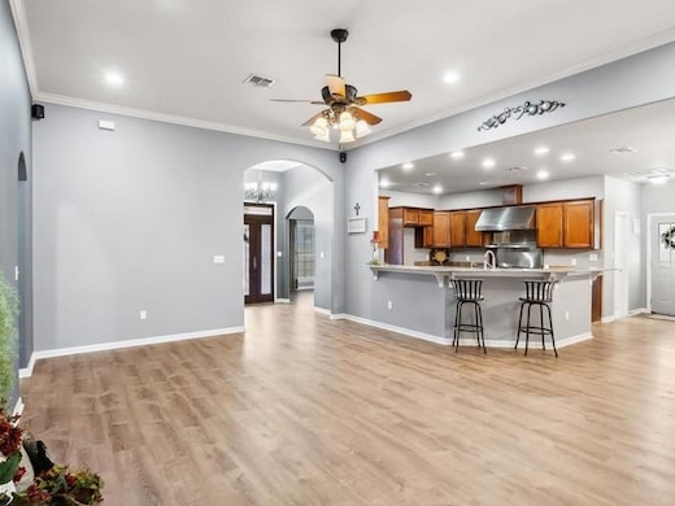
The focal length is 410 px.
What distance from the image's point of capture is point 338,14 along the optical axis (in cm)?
338

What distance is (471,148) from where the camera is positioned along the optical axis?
5.48 metres

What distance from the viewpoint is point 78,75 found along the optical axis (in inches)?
175

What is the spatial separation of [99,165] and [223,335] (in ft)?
9.58

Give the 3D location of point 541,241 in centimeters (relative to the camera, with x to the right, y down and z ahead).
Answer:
(411, -22, 833)

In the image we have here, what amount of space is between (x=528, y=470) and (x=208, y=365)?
3417 millimetres

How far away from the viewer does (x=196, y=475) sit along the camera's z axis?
95.3 inches

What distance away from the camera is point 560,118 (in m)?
4.44

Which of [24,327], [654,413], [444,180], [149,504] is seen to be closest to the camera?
[149,504]

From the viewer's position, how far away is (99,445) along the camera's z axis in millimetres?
2766

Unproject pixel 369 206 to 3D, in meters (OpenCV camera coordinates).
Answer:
(0.55, -0.80, 7.13)

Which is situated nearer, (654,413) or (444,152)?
(654,413)

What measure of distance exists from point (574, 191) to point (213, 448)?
8.07m

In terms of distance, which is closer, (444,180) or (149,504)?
(149,504)

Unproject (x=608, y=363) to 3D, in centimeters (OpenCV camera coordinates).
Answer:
(321, 132, 491)

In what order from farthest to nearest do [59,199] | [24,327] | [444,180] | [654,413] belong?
[444,180]
[59,199]
[24,327]
[654,413]

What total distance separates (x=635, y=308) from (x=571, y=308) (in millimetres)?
4161

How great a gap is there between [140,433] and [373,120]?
3232mm

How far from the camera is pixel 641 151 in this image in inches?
230

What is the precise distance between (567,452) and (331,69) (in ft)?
13.1

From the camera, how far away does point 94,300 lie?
5217mm

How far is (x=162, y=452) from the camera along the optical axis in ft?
8.81

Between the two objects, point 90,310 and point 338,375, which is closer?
point 338,375
